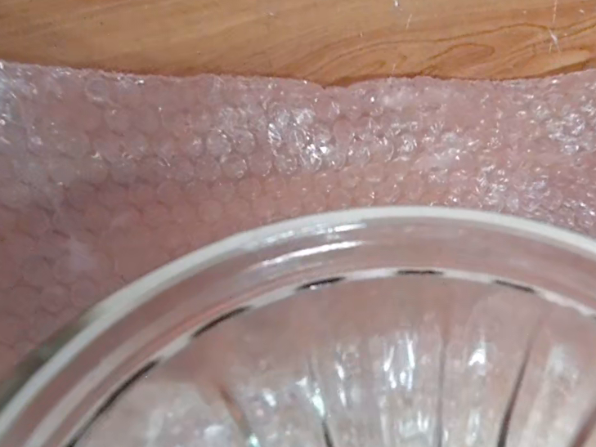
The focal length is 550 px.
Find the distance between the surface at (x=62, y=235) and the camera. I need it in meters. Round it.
0.24 m
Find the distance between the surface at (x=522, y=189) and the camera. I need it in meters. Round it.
0.24 m
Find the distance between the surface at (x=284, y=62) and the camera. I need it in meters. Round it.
0.26 m
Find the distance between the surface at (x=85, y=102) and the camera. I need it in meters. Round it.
0.25 m
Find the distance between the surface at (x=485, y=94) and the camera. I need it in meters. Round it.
0.26 m
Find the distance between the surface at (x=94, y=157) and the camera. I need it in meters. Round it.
0.24 m
